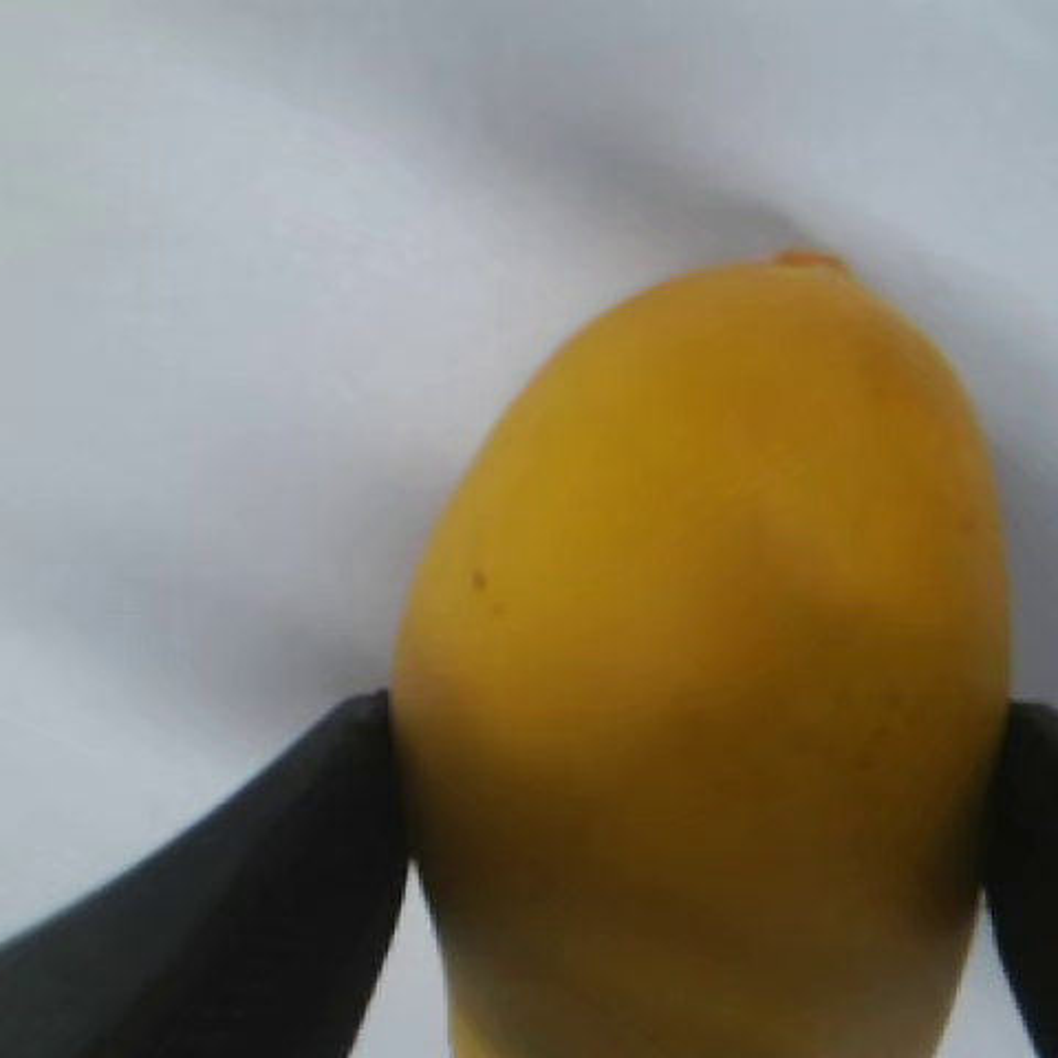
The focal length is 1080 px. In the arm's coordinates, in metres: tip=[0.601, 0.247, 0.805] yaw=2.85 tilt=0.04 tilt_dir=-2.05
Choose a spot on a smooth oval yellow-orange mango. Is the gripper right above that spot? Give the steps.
Smooth oval yellow-orange mango: pixel (715, 662)
Spot straight below the gripper: (690, 776)
Offset right in the picture ~ 0.002 m
Offset up in the picture ~ 0.026 m
Picture right, in the arm's axes = (cos(yaw), sin(yaw)) = (cos(2.85), sin(2.85)) = (-0.958, 0.287)
Picture up, in the arm's axes = (-sin(yaw), cos(yaw)) = (-0.287, -0.958)
Move = offset right * picture right + offset up * picture up = 0.002 * (-0.958, 0.287) + 0.026 * (-0.287, -0.958) = (-0.009, -0.024) m
Goal = tip + move = (0.601, 0.247) + (-0.009, -0.024) = (0.592, 0.223) m
Distance to move = sqrt((-0.009)**2 + (-0.024)**2) = 0.026 m
Lined up (within 0.02 m)? 0.026 >= 0.02, so no
